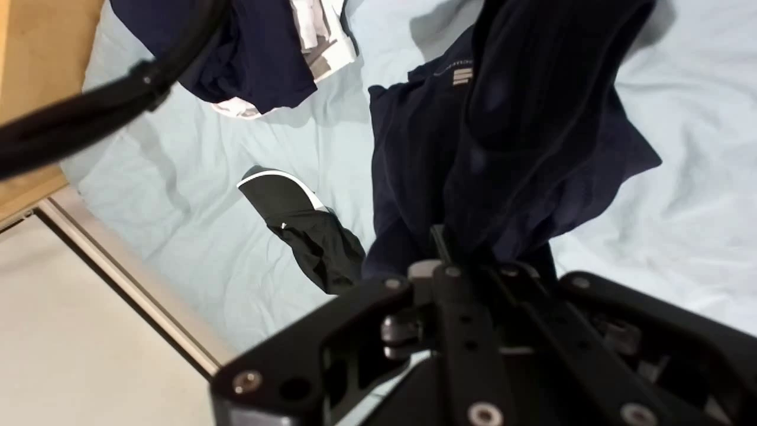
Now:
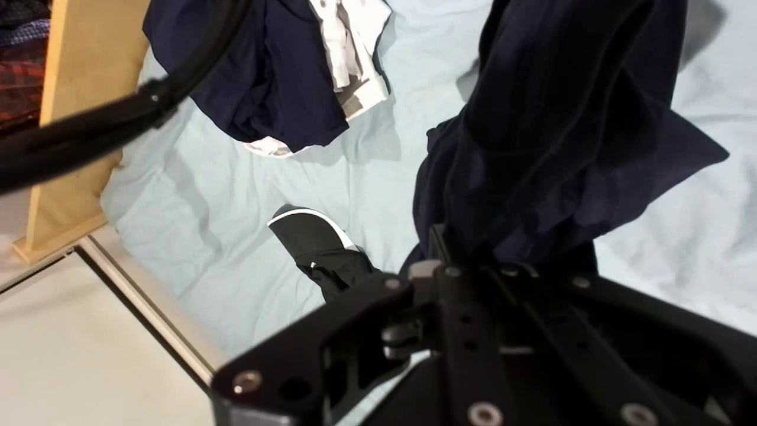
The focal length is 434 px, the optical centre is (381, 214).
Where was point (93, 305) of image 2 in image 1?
[57, 268]
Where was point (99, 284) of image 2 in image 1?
[62, 247]
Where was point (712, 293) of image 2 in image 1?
[650, 248]
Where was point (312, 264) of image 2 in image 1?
[283, 225]
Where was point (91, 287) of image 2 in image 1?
[55, 250]
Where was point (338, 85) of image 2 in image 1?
[306, 46]
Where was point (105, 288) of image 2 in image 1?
[69, 251]
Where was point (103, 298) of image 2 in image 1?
[68, 261]
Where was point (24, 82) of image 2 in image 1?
out of view
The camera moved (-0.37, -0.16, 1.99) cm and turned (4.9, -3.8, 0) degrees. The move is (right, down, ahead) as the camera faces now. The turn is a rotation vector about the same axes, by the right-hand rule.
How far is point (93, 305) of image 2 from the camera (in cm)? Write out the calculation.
Same point in image 1: (57, 268)
Lens distortion: small
With the camera's turn undone = (57, 268) rotated by (-4.9, 3.8, 0) degrees = (96, 303)
Parallax in x = 96 - 93 = 3 px, too small to triangulate
Estimated depth ~ 152.8 cm
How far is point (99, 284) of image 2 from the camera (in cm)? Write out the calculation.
Same point in image 1: (62, 247)
Lens distortion: small
With the camera's turn undone = (62, 247) rotated by (-4.9, 3.8, 0) degrees = (101, 282)
Parallax in x = 101 - 99 = 2 px, too small to triangulate
Estimated depth ~ 156.8 cm
